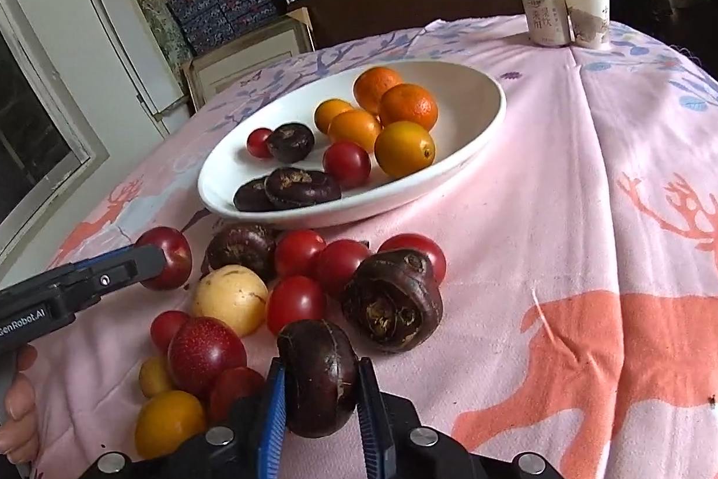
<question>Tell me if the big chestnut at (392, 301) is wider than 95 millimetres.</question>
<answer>No</answer>
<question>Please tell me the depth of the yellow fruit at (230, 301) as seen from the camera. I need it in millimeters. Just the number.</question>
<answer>177</answer>
